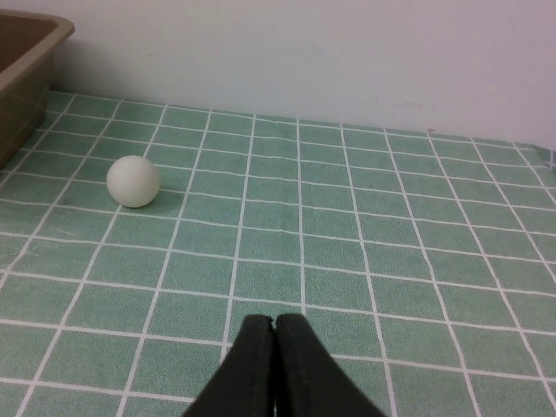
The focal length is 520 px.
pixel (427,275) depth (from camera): 0.391 metres
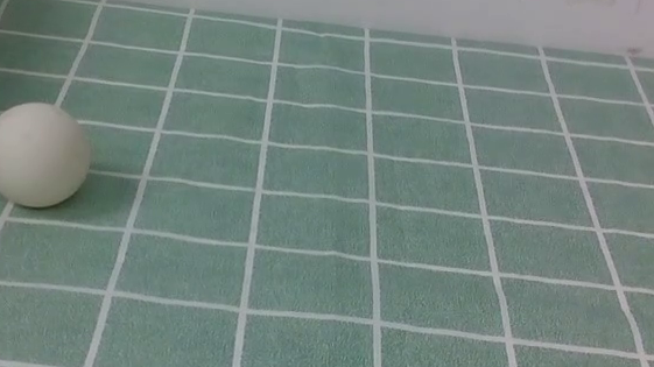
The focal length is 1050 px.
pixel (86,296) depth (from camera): 0.373 metres
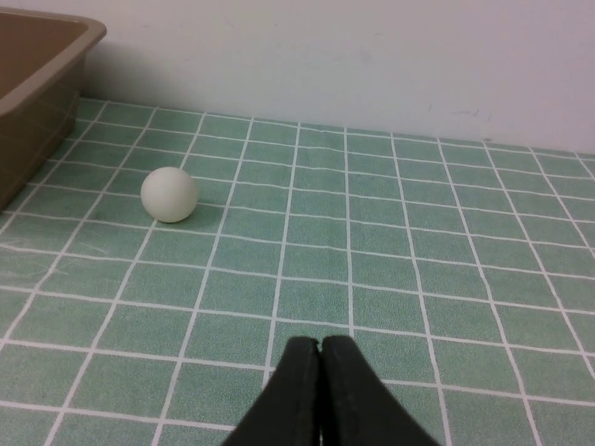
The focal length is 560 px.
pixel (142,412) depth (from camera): 0.281 metres
